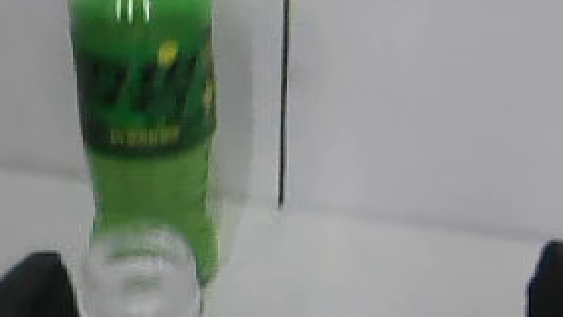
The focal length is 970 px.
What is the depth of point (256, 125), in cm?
50.2
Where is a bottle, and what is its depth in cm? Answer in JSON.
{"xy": [141, 10], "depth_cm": 37.0}
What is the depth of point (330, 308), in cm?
43.0
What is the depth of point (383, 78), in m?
0.479
